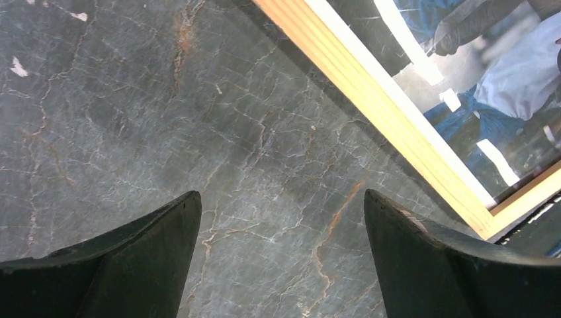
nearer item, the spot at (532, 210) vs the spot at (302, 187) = The spot at (302, 187)
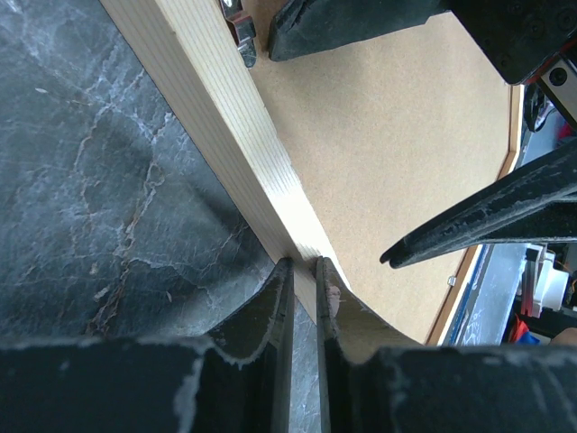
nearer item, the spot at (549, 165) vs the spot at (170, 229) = The spot at (549, 165)
